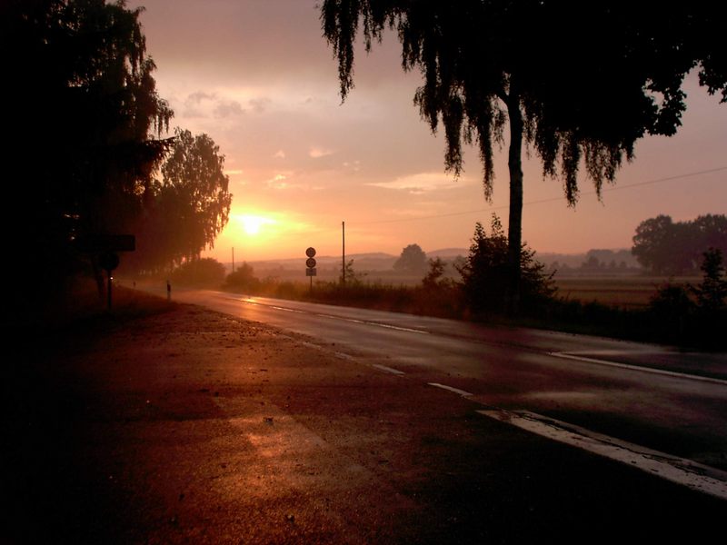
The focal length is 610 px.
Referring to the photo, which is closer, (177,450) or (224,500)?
(224,500)

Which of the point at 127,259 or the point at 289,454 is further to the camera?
the point at 127,259

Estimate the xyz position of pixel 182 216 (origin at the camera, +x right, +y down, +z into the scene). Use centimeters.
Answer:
(-1819, -561, 6128)

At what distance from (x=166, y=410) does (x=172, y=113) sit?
29.5m

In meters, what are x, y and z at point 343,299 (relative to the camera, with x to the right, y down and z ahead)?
(-1.21, 1.58, 36.03)

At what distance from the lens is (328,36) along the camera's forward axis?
20.8 m

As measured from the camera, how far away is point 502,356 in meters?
11.1

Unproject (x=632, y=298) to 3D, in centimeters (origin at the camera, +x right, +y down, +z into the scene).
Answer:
(2289, 220, 5188)

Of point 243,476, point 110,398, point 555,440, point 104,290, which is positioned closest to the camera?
point 243,476

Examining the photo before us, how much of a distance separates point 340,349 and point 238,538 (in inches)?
356

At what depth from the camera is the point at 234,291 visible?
54.9 m

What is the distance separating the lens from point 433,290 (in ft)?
91.2

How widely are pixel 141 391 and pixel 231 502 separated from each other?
4.34 meters

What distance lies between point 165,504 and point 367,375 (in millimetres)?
5335

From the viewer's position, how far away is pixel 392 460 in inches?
186

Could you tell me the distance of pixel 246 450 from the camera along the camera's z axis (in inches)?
199

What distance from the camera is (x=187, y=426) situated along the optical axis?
19.4ft

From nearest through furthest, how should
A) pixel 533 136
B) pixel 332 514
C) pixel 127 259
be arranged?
pixel 332 514, pixel 533 136, pixel 127 259

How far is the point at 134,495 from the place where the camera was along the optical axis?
4.01 meters

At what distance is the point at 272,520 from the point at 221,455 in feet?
4.91

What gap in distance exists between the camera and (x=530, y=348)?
12.3 metres

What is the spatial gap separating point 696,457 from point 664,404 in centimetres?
217
